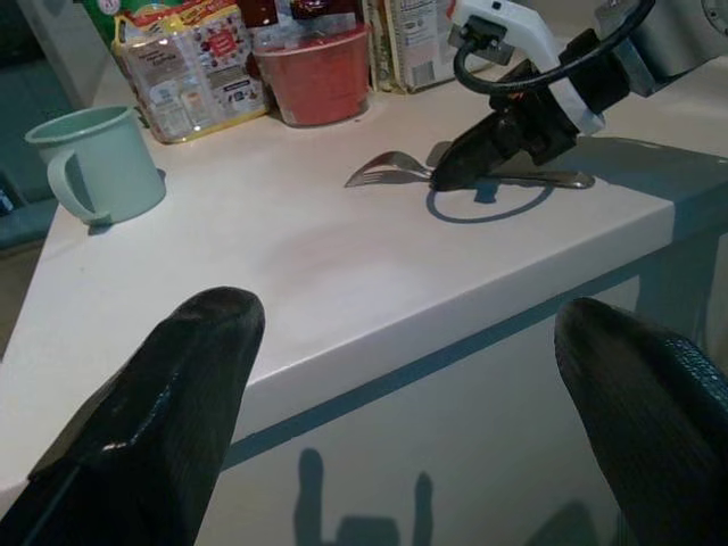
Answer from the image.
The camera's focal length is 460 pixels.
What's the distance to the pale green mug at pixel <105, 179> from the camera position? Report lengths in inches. ~14.4 inches
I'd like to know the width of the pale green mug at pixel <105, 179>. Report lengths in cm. ~8.5 centimetres
